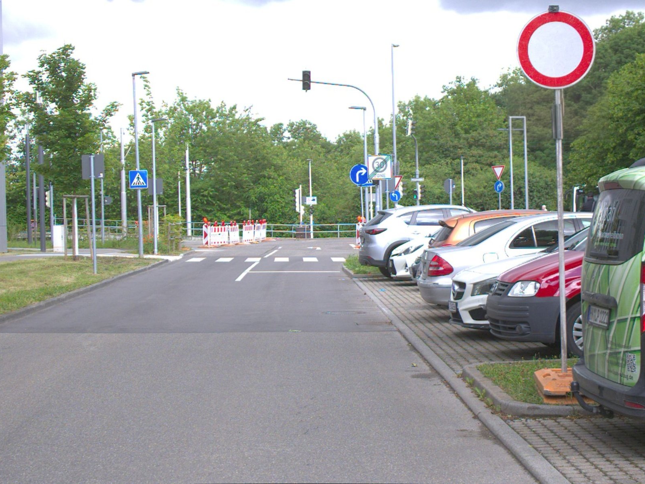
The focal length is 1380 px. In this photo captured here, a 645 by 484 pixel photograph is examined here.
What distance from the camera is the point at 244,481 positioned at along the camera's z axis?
26.8ft

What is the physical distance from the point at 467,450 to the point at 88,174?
3203 cm

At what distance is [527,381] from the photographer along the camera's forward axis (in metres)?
11.8

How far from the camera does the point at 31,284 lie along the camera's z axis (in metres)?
27.8

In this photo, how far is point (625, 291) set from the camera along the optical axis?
8.33 meters

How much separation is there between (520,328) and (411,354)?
221cm

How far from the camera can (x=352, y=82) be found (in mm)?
43157

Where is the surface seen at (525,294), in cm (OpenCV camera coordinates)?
(201, 52, 1368)

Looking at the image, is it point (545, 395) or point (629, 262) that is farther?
point (545, 395)

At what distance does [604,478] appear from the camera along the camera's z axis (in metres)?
8.09

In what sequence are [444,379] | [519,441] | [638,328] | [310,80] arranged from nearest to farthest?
[638,328] → [519,441] → [444,379] → [310,80]

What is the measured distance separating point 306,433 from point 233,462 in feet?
4.54

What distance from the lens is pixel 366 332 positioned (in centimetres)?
1843

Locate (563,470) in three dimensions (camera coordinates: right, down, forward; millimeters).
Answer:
(1445, 1362, 8317)

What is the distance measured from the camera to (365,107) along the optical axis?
45.6 meters

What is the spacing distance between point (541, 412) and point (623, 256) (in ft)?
7.04

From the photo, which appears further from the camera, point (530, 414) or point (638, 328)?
point (530, 414)

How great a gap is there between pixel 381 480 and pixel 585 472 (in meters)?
1.22

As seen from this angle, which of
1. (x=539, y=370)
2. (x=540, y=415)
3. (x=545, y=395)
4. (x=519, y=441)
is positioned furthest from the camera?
(x=539, y=370)

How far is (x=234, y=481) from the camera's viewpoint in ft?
26.7

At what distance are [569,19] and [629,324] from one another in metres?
3.11

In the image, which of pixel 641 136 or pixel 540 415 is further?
pixel 641 136

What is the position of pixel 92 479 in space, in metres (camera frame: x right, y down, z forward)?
(-1.38, 1.41, 8.23)
